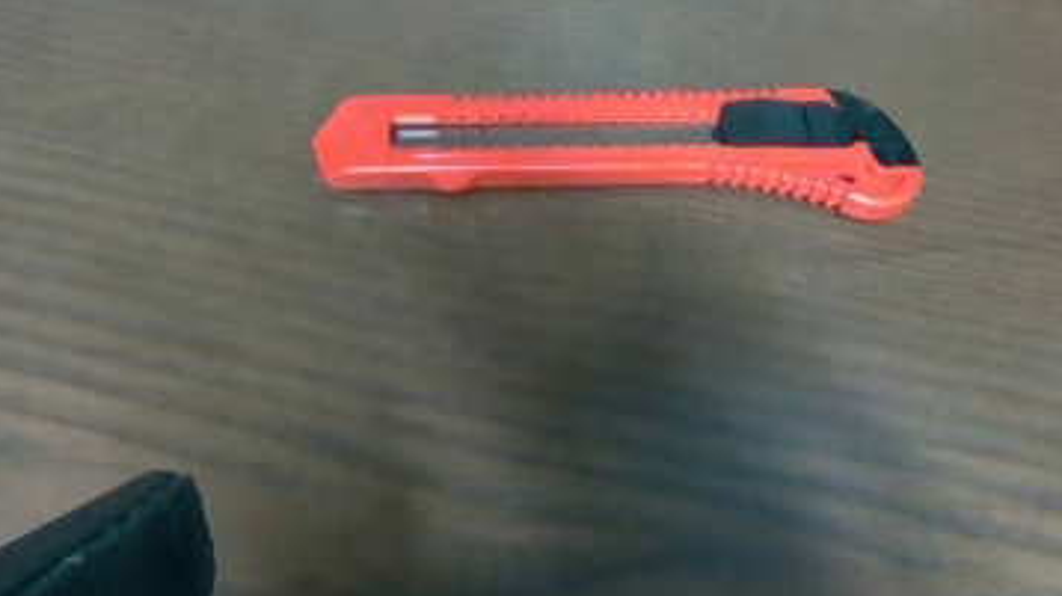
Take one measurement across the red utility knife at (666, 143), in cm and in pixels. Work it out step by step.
True span ~ 14.3 cm
Opposite edges: (328, 124), (914, 158)
Span in pixels = sqrt((914 - 328)**2 + (158 - 124)**2) = 587 px
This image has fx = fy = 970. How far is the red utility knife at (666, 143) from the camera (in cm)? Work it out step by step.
Distance from the camera = focal length * true span / span in pixels = 970 * 14.3 / 587 = 23.6 cm
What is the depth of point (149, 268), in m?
0.21
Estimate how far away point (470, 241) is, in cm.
22.4
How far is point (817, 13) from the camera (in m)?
0.28
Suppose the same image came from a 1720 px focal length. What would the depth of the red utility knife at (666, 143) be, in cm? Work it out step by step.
Distance from the camera = focal length * true span / span in pixels = 1720 * 14.3 / 587 = 41.9 cm
